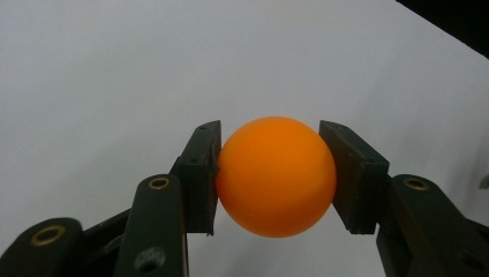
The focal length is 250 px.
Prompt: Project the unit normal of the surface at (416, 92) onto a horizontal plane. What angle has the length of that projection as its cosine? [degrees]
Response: 90 deg

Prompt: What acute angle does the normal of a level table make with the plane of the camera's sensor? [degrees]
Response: 64 deg

